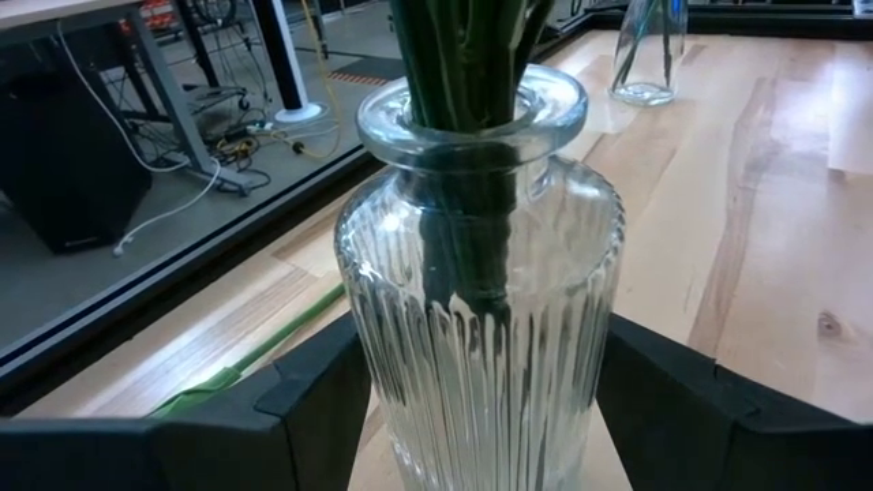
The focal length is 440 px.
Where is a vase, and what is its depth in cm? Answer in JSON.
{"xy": [649, 48], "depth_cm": 38.5}
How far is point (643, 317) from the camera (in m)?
0.20
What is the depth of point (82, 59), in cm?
189.7
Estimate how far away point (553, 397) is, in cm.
7.2
